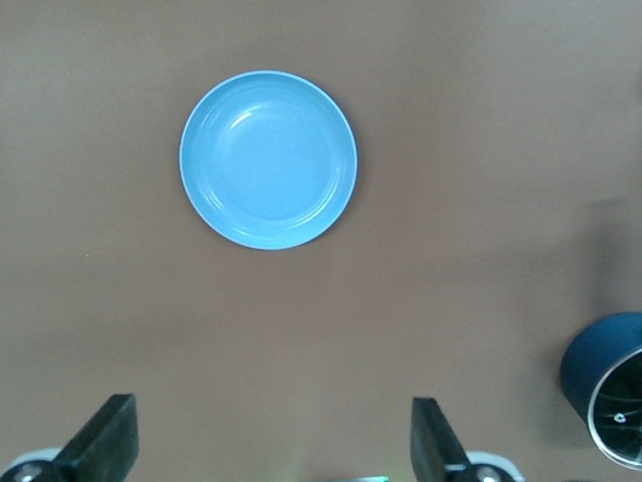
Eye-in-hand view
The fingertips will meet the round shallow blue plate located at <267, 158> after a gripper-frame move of 34 mm to the left, 107 mm up and 392 mm forward.
